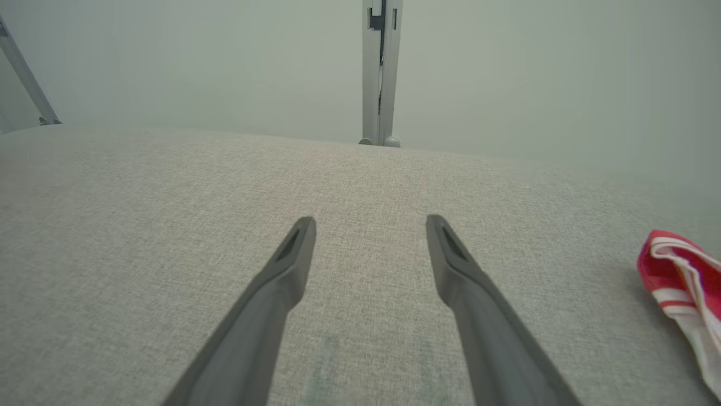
the spot at pixel 108,218 depth:
22 cm
the spot at pixel 381,116 depth:
66 cm
the spot at pixel 239,182 depth:
26 cm
